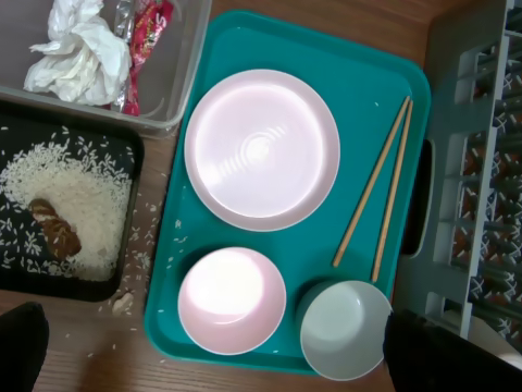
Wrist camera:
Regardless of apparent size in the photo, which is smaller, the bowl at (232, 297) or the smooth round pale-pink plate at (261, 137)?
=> the bowl
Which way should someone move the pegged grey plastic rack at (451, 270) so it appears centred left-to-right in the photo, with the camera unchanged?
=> left
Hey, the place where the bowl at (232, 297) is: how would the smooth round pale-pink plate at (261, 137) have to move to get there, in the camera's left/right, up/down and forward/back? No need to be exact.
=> left 3cm / down 19cm / forward 0cm
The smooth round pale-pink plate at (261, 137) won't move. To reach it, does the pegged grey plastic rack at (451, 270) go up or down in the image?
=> up
